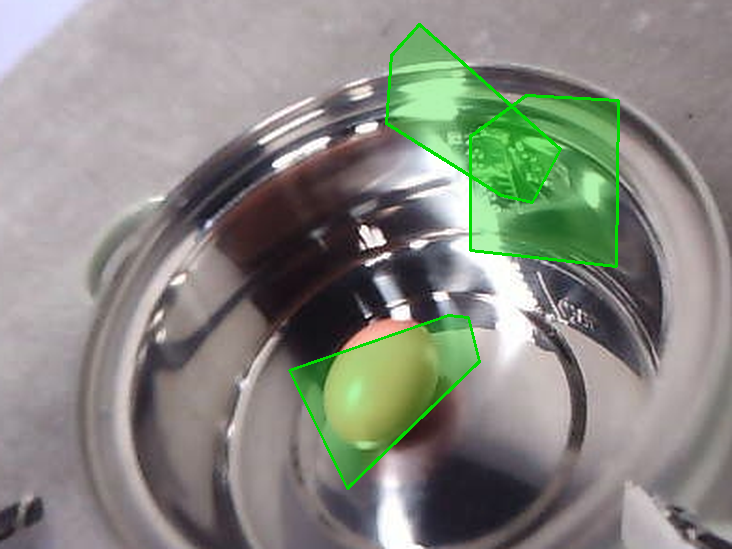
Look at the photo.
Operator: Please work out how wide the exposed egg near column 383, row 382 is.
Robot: ~4.4 centimeters.
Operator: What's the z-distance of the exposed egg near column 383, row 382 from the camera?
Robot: ~33.5 centimeters.
